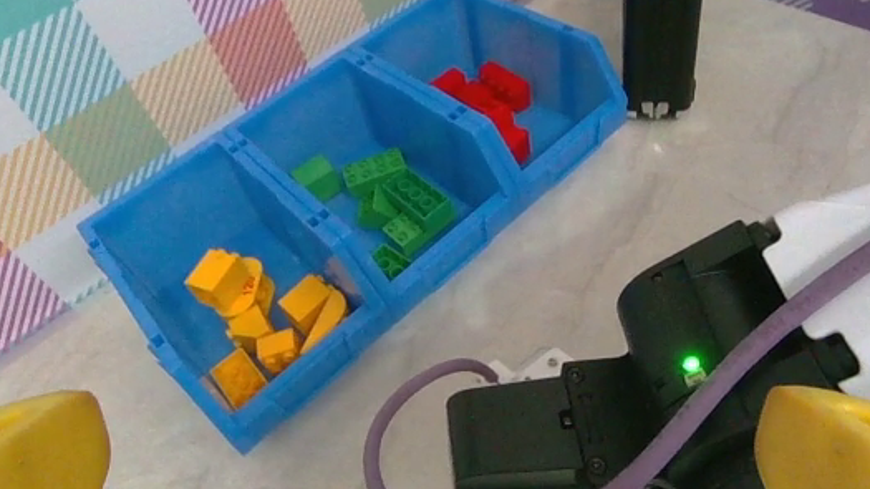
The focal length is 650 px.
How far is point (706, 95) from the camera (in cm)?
68.1
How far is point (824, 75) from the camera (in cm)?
66.7
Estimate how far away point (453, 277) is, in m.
0.587
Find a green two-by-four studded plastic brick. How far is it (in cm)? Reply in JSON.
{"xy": [362, 176], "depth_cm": 66.1}
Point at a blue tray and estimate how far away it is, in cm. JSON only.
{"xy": [229, 194], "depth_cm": 63.3}
